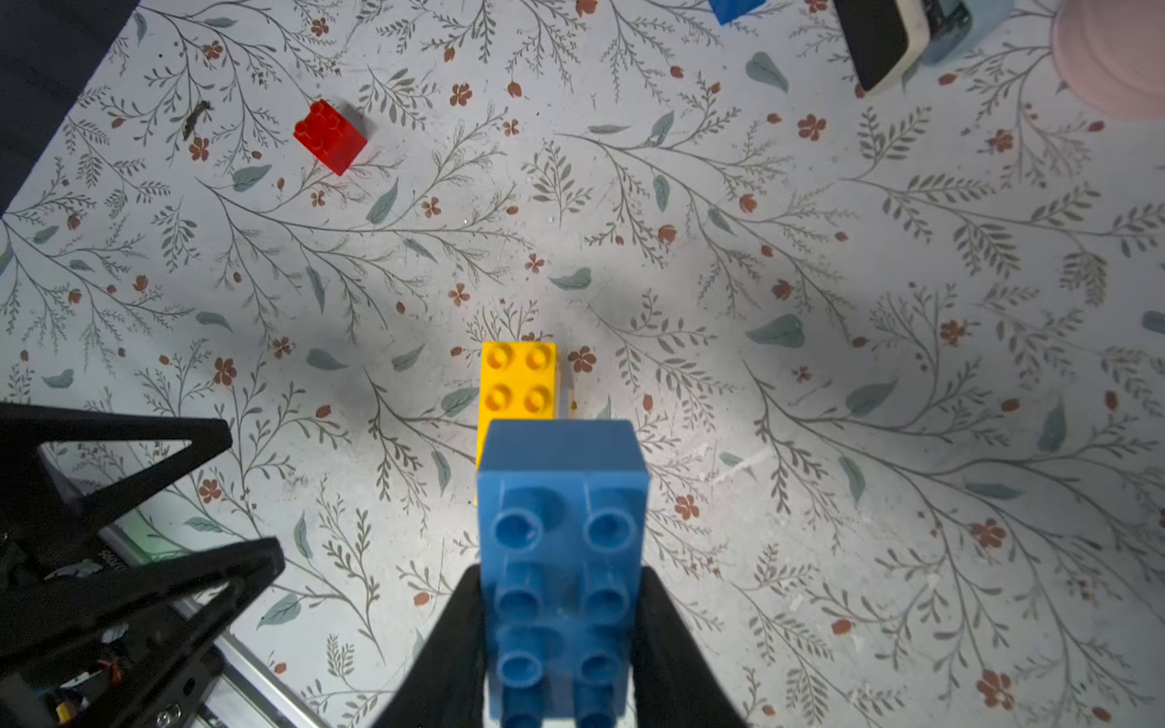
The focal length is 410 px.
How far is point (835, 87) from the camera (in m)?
0.264
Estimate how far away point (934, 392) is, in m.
0.239
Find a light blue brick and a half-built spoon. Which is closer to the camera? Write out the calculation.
Light blue brick: at (562, 505), depth ≈ 7.1 cm
Half-built spoon: at (519, 378), depth ≈ 15.8 cm
Comparison: 7.1 < 15.8
Closer: light blue brick
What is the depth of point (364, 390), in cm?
27.6
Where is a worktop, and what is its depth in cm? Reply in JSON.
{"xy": [821, 378], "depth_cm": 24.7}
